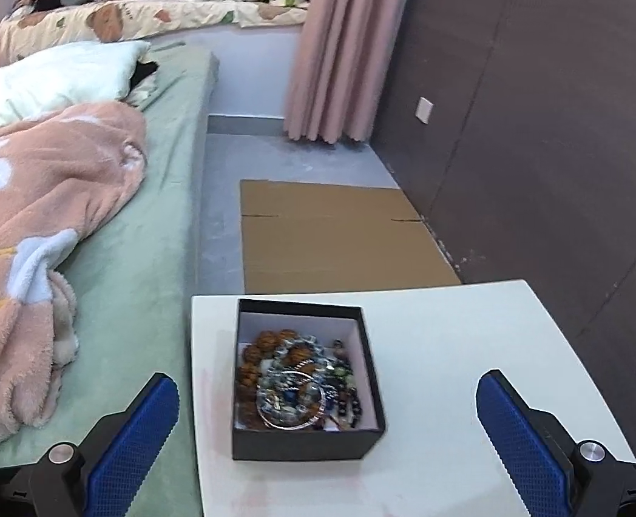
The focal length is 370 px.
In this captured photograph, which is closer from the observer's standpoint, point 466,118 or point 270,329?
point 270,329

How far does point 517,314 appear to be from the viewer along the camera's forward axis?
17.08 inches

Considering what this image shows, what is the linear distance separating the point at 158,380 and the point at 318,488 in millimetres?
209

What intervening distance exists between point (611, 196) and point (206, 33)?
5.328 ft

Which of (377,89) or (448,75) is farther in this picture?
(377,89)

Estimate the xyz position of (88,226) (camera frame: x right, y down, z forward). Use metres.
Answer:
(-0.283, -0.041, 0.400)

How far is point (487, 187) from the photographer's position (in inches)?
41.81

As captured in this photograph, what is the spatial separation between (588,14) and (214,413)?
110.3 cm

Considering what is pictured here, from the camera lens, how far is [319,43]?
1397 mm

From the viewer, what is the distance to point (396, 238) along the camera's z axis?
51.68 inches

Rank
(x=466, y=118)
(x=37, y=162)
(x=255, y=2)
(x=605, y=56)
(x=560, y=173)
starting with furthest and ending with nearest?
1. (x=255, y=2)
2. (x=466, y=118)
3. (x=560, y=173)
4. (x=605, y=56)
5. (x=37, y=162)

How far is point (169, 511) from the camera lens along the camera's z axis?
8.32 inches

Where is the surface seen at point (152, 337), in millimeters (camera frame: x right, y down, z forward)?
(-159, 75, 327)

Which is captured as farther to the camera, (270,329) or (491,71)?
(491,71)

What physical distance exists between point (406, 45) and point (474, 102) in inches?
24.08

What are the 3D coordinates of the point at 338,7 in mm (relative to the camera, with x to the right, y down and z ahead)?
(82, -1054, 1311)

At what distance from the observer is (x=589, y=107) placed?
2.166ft

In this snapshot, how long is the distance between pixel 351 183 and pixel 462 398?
51.70 inches

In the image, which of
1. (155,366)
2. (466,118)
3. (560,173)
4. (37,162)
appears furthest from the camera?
(466,118)

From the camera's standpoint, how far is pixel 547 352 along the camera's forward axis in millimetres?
389

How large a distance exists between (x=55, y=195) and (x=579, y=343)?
1036 millimetres

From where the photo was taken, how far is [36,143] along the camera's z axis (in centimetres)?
38.7

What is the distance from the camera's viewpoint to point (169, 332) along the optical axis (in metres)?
0.339
